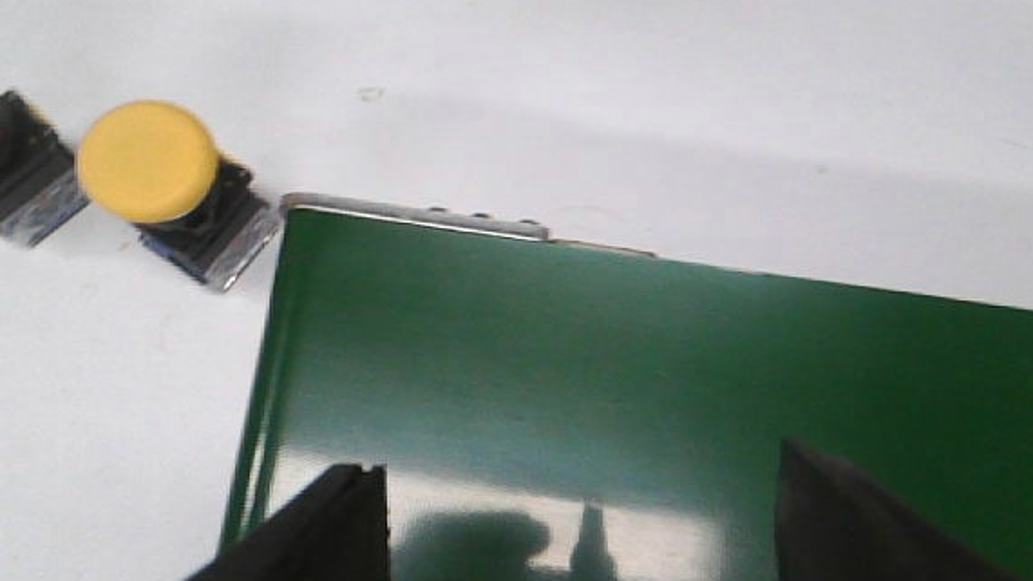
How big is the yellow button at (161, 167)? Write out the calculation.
Physical size ≈ 3.8 cm
Edges: (89, 131), (209, 191)
Size in the image = sqrt((209 - 89)^2 + (191 - 131)^2) = 134 px
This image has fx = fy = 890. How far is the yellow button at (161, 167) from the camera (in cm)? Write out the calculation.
Depth = focal length * physical size / size in the image = 890 * 3.8 / 134 = 25.2 cm
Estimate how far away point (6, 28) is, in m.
0.35
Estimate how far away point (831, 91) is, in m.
0.37
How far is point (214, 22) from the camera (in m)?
0.36
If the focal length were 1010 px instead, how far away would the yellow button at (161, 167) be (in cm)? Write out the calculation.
Depth = focal length * physical size / size in the image = 1010 * 3.8 / 134 = 28.6 cm
